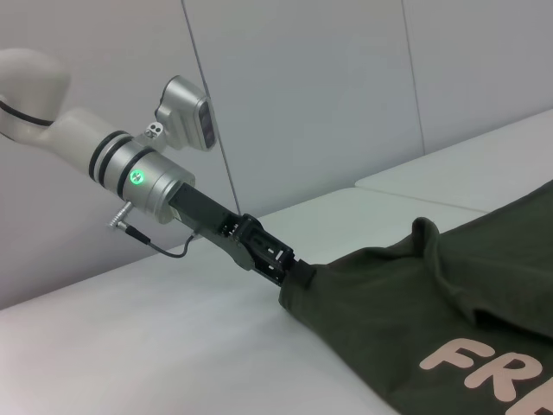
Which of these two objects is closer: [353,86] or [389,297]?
[389,297]

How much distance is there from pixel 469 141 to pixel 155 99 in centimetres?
60.6

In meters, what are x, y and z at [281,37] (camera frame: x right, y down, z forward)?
(-0.001, -0.271, 0.835)

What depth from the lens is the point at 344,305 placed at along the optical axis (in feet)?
1.56

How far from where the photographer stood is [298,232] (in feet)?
2.40

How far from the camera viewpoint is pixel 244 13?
2.633 feet

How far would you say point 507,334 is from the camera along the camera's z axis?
388 mm

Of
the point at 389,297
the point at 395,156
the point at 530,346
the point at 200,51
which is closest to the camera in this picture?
the point at 530,346

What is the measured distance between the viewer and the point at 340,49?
886mm

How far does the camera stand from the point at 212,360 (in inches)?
17.77

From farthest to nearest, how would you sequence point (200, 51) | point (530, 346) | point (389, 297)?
point (200, 51) > point (389, 297) > point (530, 346)

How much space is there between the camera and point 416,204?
2.390ft

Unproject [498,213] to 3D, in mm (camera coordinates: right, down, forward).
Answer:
(256, 7, 625)

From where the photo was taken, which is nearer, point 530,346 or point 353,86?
point 530,346

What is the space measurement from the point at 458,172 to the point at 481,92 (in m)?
0.30

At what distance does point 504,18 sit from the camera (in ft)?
3.39

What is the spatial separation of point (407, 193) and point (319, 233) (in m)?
0.17

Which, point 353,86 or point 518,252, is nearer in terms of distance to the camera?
point 518,252

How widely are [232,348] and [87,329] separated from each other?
7.96 inches

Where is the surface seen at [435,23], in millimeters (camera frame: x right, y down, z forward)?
(280, -337, 962)

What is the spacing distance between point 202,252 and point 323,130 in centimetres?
31.4

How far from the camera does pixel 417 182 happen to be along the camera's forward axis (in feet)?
2.73

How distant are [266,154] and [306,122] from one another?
0.295 ft
